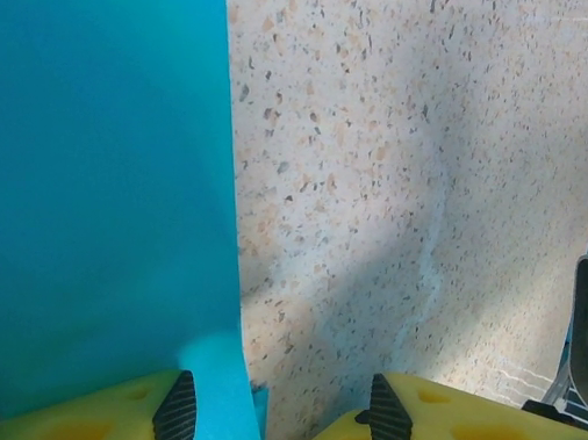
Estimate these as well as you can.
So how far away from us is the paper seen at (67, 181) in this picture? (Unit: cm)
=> 6.8 centimeters.
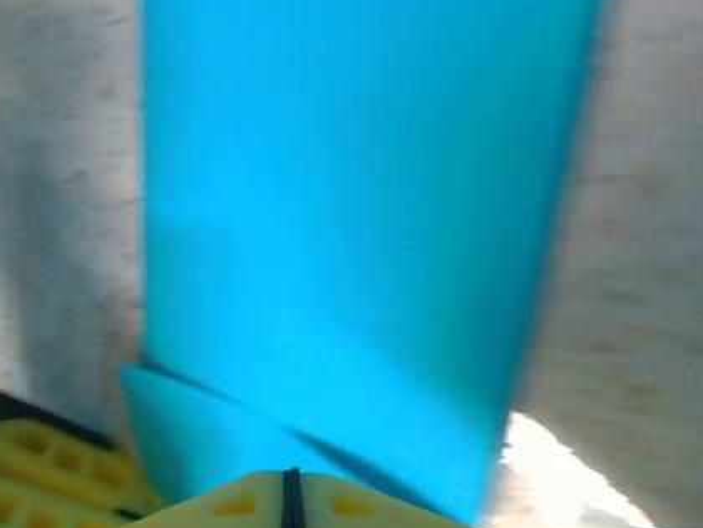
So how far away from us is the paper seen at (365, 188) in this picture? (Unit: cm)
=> 11.5 centimeters.
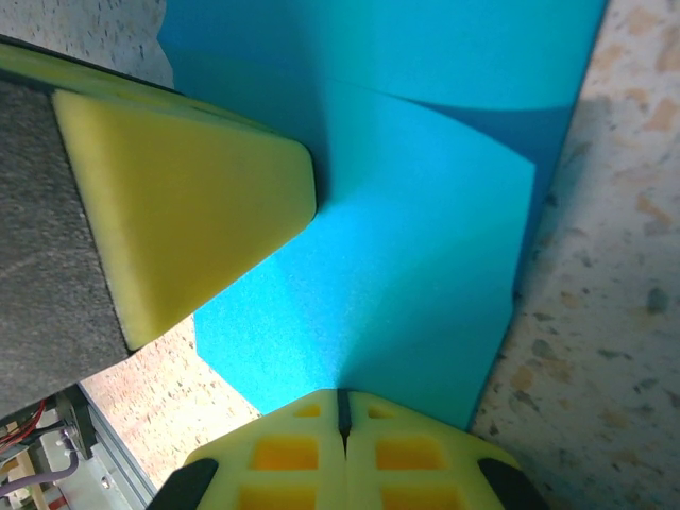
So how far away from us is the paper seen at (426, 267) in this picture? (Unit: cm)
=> 6.8 centimeters.
